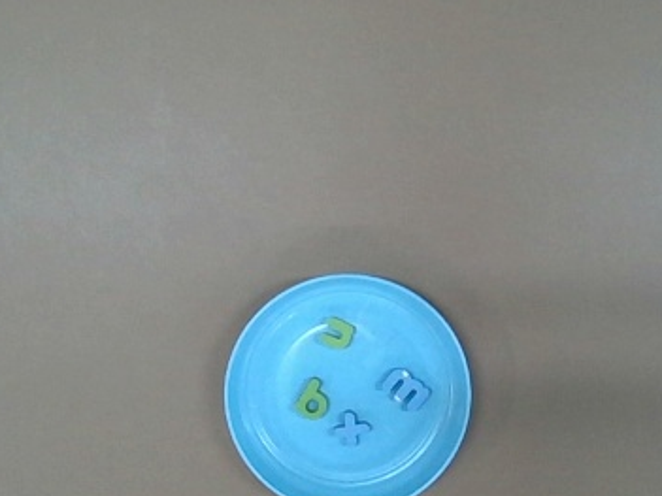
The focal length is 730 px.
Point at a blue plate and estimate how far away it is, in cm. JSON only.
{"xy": [347, 383], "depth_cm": 61.0}
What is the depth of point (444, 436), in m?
0.605
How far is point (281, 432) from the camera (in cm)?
61.4
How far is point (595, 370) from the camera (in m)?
0.614
